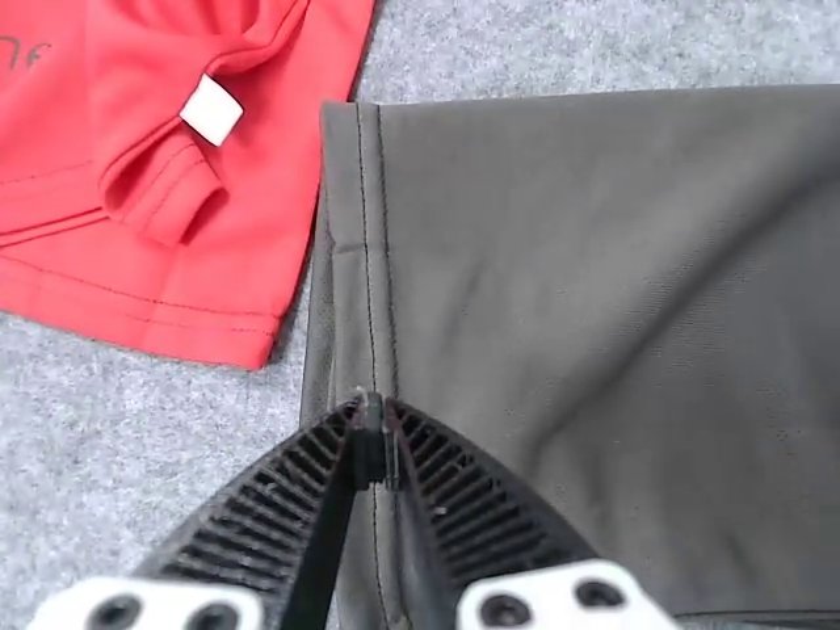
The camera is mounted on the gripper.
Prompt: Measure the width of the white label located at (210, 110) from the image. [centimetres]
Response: 1.7 centimetres

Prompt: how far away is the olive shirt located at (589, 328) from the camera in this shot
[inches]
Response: 7.1 inches

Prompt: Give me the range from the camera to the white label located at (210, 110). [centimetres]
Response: 19.0 centimetres

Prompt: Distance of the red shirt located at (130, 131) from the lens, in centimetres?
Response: 18.9 centimetres

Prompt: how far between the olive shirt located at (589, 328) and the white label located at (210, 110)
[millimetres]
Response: 136 millimetres

